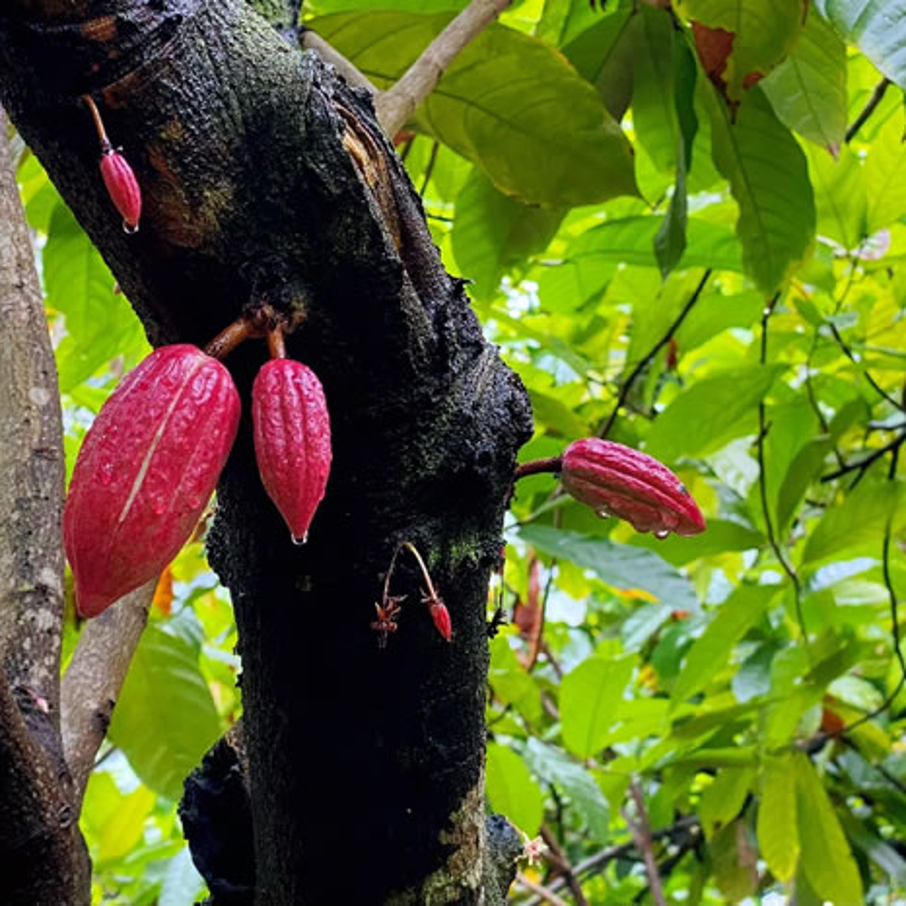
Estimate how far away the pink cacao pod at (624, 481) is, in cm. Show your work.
Edges: (562, 452), (706, 526)
Real span ≈ 8.5 cm
Apparent span = sqrt((706 - 562)^2 + (526 - 452)^2) = 162 px
Focal length ≈ 1190 px
Distance from the camera = focal length * real span / apparent span = 1190 * 8.5 / 162 = 62.4 cm
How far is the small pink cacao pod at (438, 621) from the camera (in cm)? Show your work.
Edges: (431, 596), (449, 641)
Real span ≈ 2.3 cm
Apparent span = sqrt((449 - 431)^2 + (641 - 596)^2) = 48 px
Distance from the camera = focal length * real span / apparent span = 1190 * 2.3 / 48 = 57.0 cm
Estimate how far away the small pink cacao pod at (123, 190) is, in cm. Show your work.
Edges: (106, 149), (138, 231)
Real span ≈ 3.6 cm
Apparent span = sqrt((138 - 106)^2 + (231 - 149)^2) = 88 px
Distance from the camera = focal length * real span / apparent span = 1190 * 3.6 / 88 = 48.7 cm
